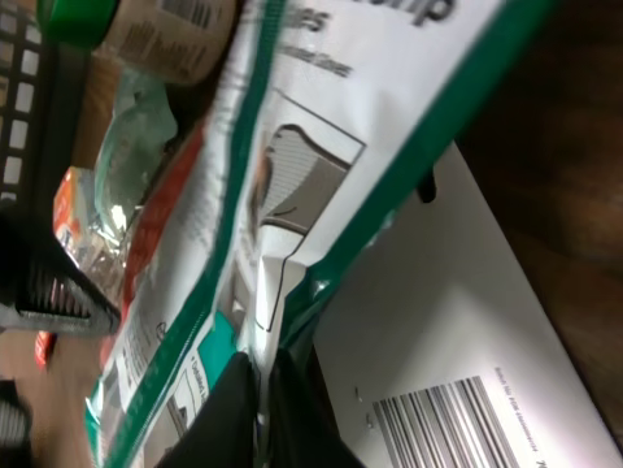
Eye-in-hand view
Q1. In the wrist-mounted camera's frame, is an up or a down shift needed to point at the green lid at (73, 20)?
[A] up
[B] down
A1. [A] up

Q2. Estimate the left/right move needed to align the gripper with the green lid at (73, 20).
[A] 80 millimetres to the left
[B] 80 millimetres to the right
A2. [A] 80 millimetres to the left

Q3. Relative to the gripper, where exactly is the barcode at (440, 427): left/right, above/below, ahead/behind?
[A] 52 millimetres to the right, then 26 millimetres down, then 11 millimetres forward
[B] 52 millimetres to the left, then 26 millimetres up, then 11 millimetres forward
[C] 52 millimetres to the left, then 26 millimetres down, then 11 millimetres forward
[D] 52 millimetres to the right, then 26 millimetres up, then 11 millimetres forward
A3. [A] 52 millimetres to the right, then 26 millimetres down, then 11 millimetres forward

Q4. In the direction the gripper is pointing, how far off is the green lid at (73, 20)?
[A] 265 millimetres
[B] 188 millimetres
[C] 133 millimetres
[D] 375 millimetres
A4. [C] 133 millimetres

